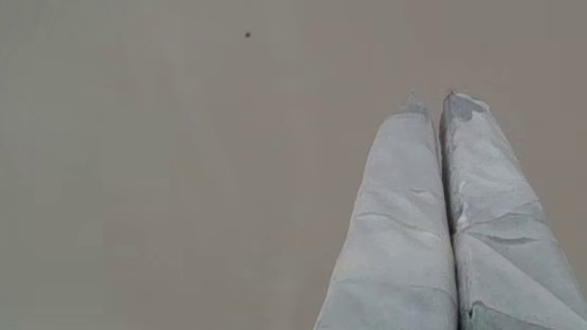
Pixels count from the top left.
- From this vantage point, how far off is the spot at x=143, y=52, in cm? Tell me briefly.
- That's 22.5 cm.
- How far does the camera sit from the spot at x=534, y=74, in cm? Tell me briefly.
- I'd say 21.3 cm.
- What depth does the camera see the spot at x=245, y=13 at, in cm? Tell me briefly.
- Looks like 22.9 cm.
